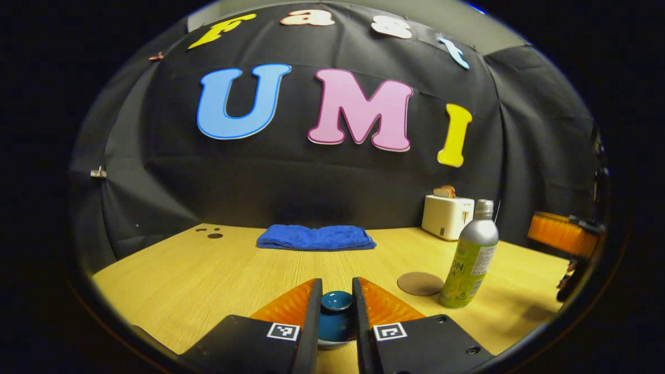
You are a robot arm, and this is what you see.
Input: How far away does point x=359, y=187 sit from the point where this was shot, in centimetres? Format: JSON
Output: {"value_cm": 59.3}
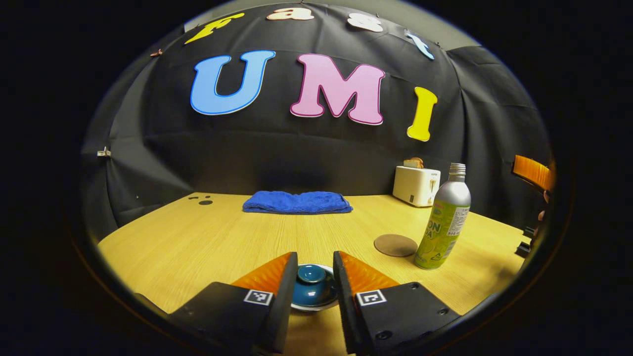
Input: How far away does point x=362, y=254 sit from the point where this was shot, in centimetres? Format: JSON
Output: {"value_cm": 22.9}
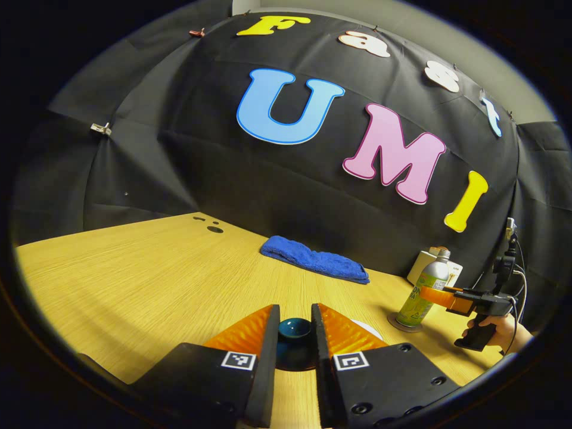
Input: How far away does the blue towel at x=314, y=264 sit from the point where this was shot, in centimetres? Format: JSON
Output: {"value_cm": 49.1}
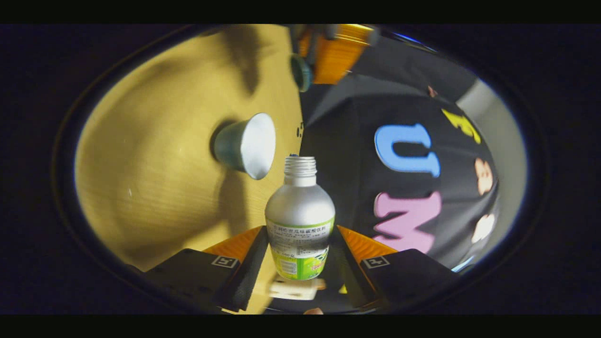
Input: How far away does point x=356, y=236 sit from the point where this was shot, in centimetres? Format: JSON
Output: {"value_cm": 11.5}
